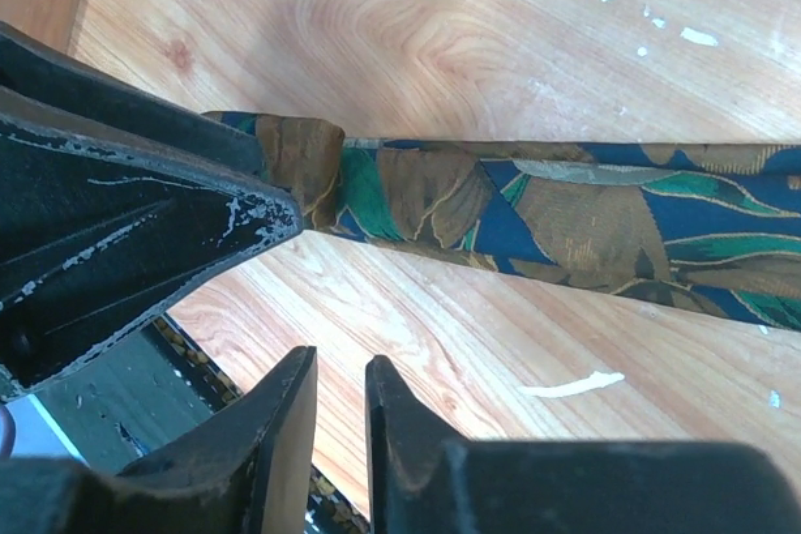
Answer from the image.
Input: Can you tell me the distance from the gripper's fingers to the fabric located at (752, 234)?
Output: Distance is 106 mm.
